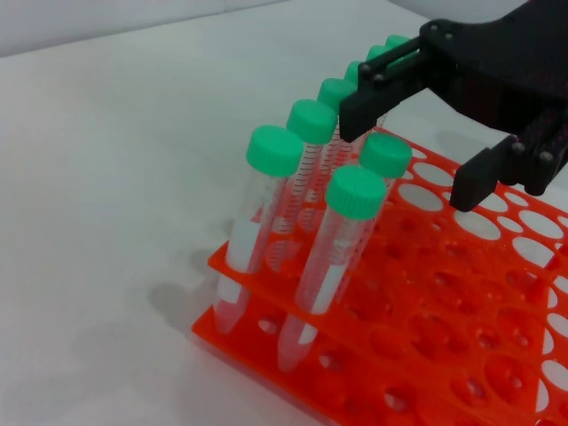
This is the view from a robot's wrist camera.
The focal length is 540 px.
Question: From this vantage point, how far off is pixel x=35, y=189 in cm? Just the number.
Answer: 32.1

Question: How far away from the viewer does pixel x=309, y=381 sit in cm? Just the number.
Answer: 24.9

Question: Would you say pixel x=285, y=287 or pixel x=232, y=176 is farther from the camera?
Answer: pixel x=232, y=176

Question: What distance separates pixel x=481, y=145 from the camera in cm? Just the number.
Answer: 54.8

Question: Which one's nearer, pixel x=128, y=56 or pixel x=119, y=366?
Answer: pixel x=119, y=366

